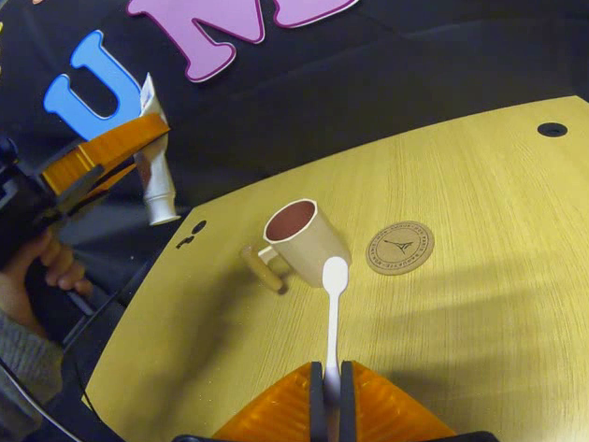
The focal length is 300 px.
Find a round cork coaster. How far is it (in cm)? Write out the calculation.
Position in the image: (400, 248)
Endpoints: (367, 260), (433, 235)
Apparent size = sqrt((433 - 367)**2 + (260 - 235)**2) = 71 px
True size ~ 9.0 cm
Distance from the camera = focal length * true size / apparent size = 300 * 9.0 / 71 = 38.0 cm
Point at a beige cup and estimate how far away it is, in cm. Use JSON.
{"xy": [304, 242], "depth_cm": 32.9}
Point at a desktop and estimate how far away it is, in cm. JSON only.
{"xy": [514, 284], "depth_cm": 24.5}
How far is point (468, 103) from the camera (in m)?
0.497
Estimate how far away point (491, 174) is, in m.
0.375
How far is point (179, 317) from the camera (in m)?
0.494
